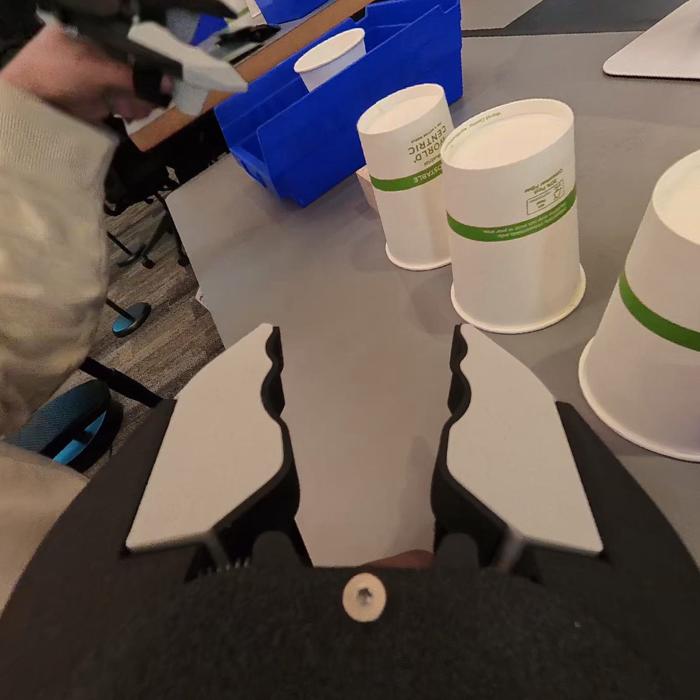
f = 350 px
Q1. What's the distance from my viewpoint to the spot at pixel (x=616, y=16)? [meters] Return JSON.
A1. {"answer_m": 0.428}

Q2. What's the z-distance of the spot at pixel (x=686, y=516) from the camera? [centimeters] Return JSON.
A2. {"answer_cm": 14.4}

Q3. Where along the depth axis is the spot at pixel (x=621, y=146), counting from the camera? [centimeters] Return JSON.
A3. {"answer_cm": 29.2}

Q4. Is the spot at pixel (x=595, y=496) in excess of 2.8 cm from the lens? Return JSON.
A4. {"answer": true}

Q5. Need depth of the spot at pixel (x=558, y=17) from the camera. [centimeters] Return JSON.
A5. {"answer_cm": 49.3}

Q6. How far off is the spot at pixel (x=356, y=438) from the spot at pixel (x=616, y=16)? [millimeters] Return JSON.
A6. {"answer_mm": 610}

